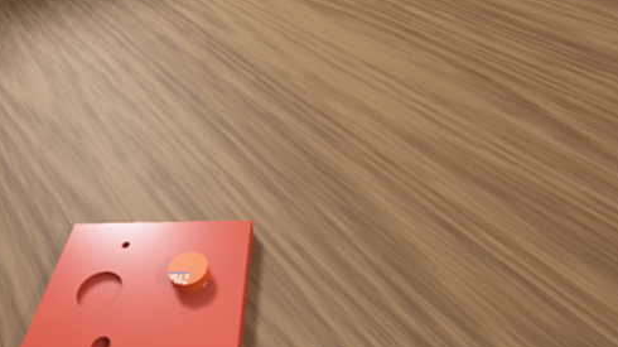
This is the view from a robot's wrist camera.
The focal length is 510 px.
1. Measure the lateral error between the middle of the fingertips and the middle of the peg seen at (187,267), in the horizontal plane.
10 cm
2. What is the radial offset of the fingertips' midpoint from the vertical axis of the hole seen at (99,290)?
12 cm
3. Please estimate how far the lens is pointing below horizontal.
43°
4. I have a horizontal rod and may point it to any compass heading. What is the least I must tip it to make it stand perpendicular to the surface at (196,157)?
90°
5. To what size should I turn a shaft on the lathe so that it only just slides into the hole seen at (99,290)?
2 cm
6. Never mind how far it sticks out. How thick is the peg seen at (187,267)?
2 cm
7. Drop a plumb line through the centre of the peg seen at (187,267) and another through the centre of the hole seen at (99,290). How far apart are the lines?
4 cm
